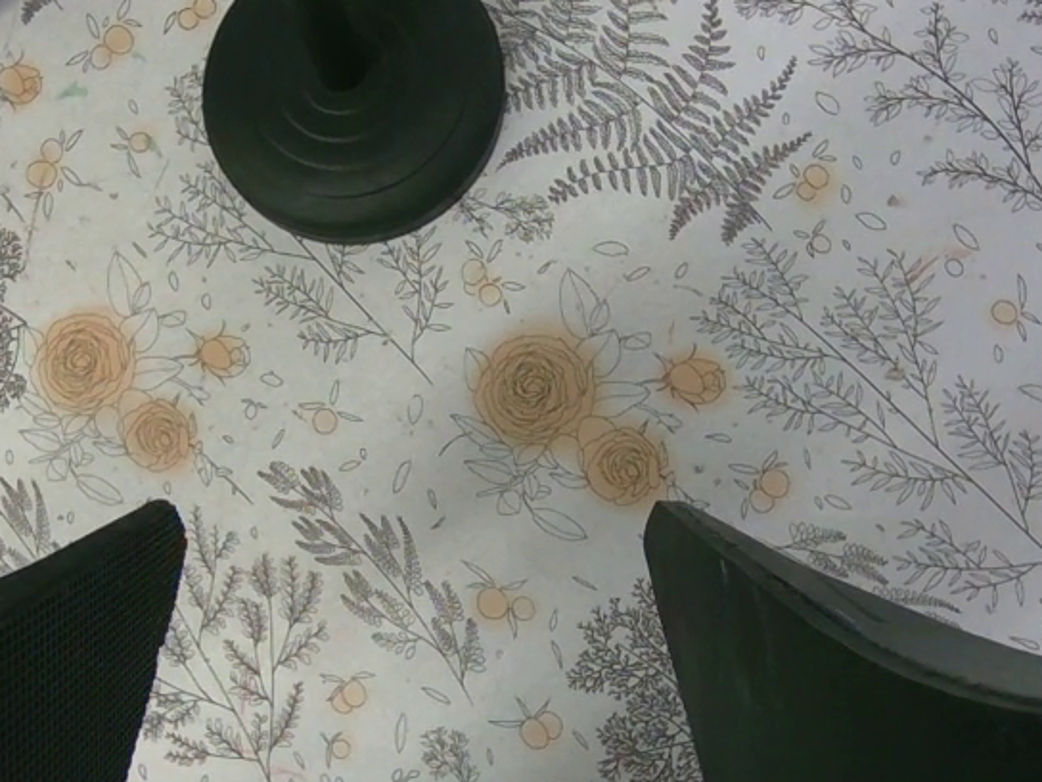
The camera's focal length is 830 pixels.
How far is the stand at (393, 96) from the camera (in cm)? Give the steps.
Real size ≈ 11.0 cm
Opposite edges: (203, 96), (504, 96)
Size in the image = 504 − 203 = 301 px
Distance = focal length × real size ÷ size in the image = 830 × 11.0 ÷ 301 = 30.3 cm
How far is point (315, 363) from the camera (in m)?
0.308
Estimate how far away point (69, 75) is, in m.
0.326
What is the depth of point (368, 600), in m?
0.300
